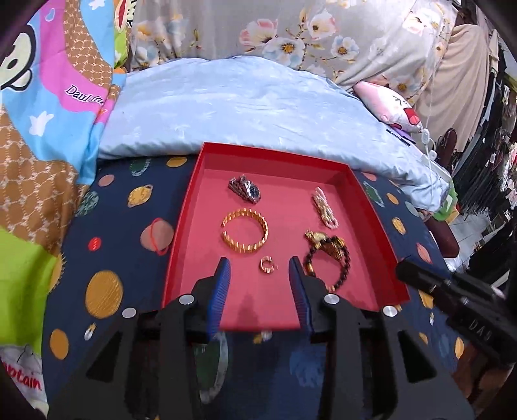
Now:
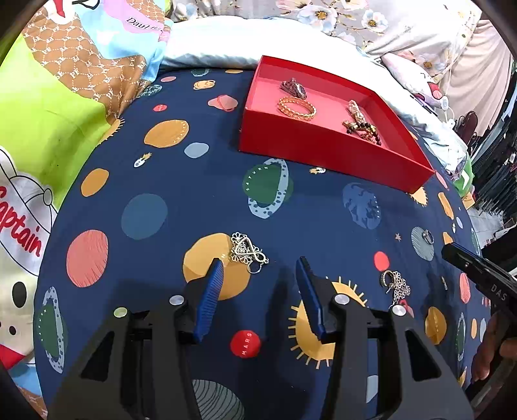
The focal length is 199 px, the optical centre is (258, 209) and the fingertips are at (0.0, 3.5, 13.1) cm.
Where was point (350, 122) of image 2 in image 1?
[313, 234]
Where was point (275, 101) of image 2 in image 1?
[219, 221]
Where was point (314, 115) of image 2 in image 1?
[266, 239]
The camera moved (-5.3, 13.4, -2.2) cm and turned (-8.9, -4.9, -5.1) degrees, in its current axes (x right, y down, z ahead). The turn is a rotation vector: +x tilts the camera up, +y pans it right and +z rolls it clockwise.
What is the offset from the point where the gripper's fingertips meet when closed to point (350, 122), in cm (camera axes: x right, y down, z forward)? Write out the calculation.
Match in image 1: (313, 234)
Lens distortion: too large to triangulate
Depth by eye ≈ 26.6 cm
Right of the camera ≈ 14.3 cm
Down from the camera ≈ -13.5 cm
From the fingertips = (right, down, depth) − fingertips = (14.3, -13.5, 26.6) − (0.0, 3.5, 13.1) = (14.3, -17.0, 13.5) cm
Between the fingers? no
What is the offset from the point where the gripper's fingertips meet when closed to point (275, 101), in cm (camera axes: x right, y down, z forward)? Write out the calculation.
Match in image 1: (219, 221)
Lens distortion: too large to triangulate
Depth by eye ≈ 26.6 cm
Right of the camera ≈ 2.5 cm
Down from the camera ≈ -16.2 cm
From the fingertips = (right, down, depth) − fingertips = (2.5, -16.2, 26.6) − (0.0, 3.5, 13.1) = (2.5, -19.7, 13.5) cm
Between the fingers? no
